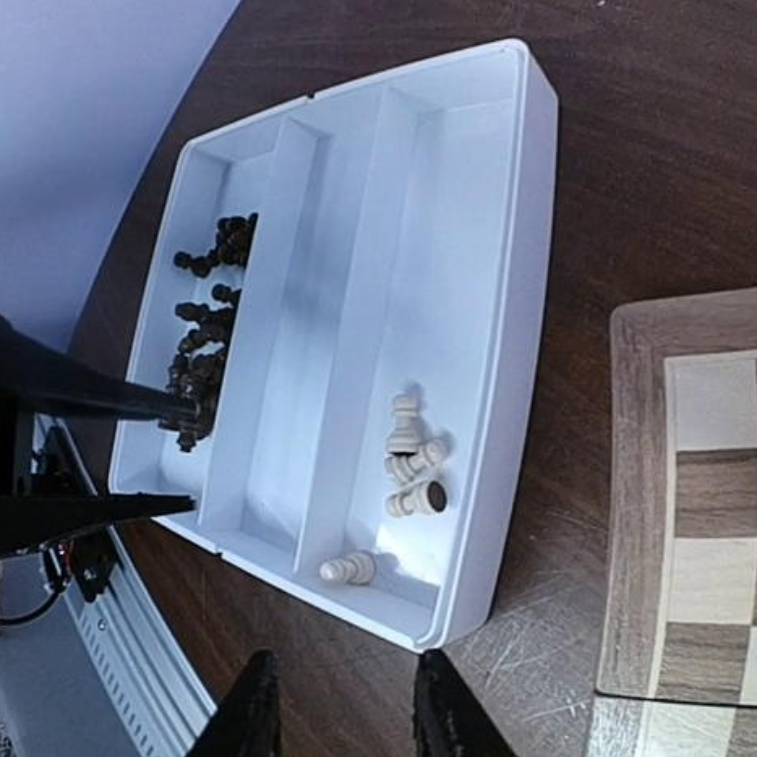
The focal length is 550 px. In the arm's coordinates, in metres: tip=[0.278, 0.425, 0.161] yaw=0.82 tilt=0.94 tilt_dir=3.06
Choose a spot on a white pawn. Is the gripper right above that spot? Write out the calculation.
White pawn: pixel (357, 568)
Spot straight below the gripper: (581, 587)
Offset right in the picture: about -0.104 m
Offset up in the picture: about 0.011 m
Picture right, in the arm's axes = (cos(yaw), sin(yaw)) = (cos(0.82), sin(0.82)) = (0.682, 0.731)
Picture up, in the arm's axes = (-sin(yaw), cos(yaw)) = (-0.731, 0.682)
Move = offset right * picture right + offset up * picture up = -0.104 * (0.682, 0.731) + 0.011 * (-0.731, 0.682) = (-0.079, -0.069) m
New position = tip + move = (0.278, 0.425) + (-0.079, -0.069) = (0.199, 0.356) m
Length of the move = sqrt((-0.079)^2 + (-0.069)^2) = 0.105 m
Lined up (within 0.02 m)? 0.105 >= 0.02, so no
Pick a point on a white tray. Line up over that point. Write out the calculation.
White tray: pixel (397, 183)
Spot straight below the gripper: (581, 587)
Offset right in the picture: about -0.067 m
Offset up in the picture: about 0.205 m
Picture right, in the arm's axes = (cos(yaw), sin(yaw)) = (cos(0.82), sin(0.82)) = (0.682, 0.731)
Picture up, in the arm's axes = (-sin(yaw), cos(yaw)) = (-0.731, 0.682)
Move = offset right * picture right + offset up * picture up = -0.067 * (0.682, 0.731) + 0.205 * (-0.731, 0.682) = (-0.196, 0.091) m
New position = tip + move = (0.278, 0.425) + (-0.196, 0.091) = (0.082, 0.516) m
Length of the move = sqrt((-0.196)^2 + 0.091^2) = 0.216 m
Lined up already (within 0.02 m)? 0.216 >= 0.02, so no
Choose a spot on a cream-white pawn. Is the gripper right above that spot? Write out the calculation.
Cream-white pawn: pixel (425, 498)
Spot straight below the gripper: (581, 587)
Offset right in the picture: about -0.067 m
Offset up in the picture: about 0.043 m
Picture right, in the arm's axes = (cos(yaw), sin(yaw)) = (cos(0.82), sin(0.82)) = (0.682, 0.731)
Picture up, in the arm's axes = (-sin(yaw), cos(yaw)) = (-0.731, 0.682)
Move = offset right * picture right + offset up * picture up = -0.067 * (0.682, 0.731) + 0.043 * (-0.731, 0.682) = (-0.077, -0.020) m
New position = tip + move = (0.278, 0.425) + (-0.077, -0.020) = (0.201, 0.405) m
Length of the move = sqrt((-0.077)^2 + (-0.020)^2) = 0.080 m
Lined up (within 0.02 m)? 0.080 >= 0.02, so no
